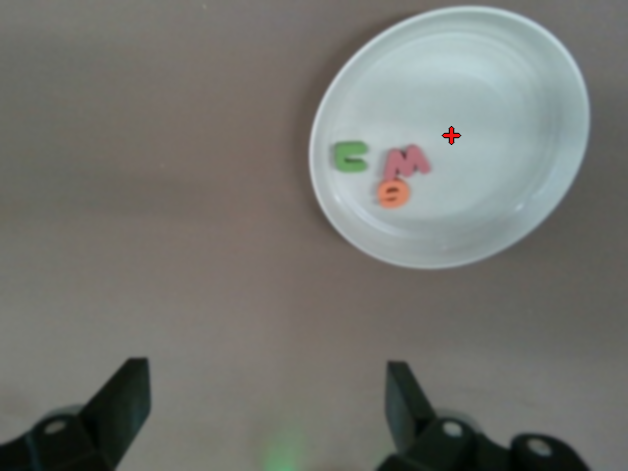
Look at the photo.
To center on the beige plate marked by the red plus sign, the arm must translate right.
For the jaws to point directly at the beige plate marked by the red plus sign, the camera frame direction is up.
